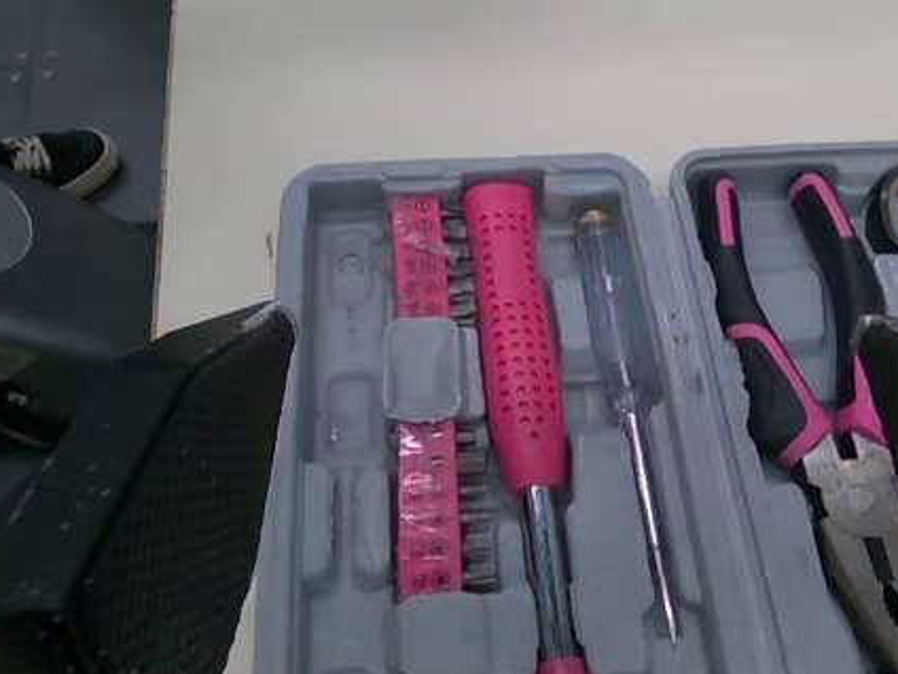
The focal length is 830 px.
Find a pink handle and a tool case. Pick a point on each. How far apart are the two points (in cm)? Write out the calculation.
Pink handle: pixel (524, 393), depth ≈ 23.4 cm
Tool case: pixel (354, 658), depth ≈ 20.2 cm
Difference across the image ≈ 7.4 cm
Depth difference = 23.4 − 20.2 = 3.2 cm
Distance = √(difference across the image² + depth difference²) = √(7.4² + 3.2²) = 8.1 cm
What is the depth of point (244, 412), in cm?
8.3
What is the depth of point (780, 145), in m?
0.286
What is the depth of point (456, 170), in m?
0.275
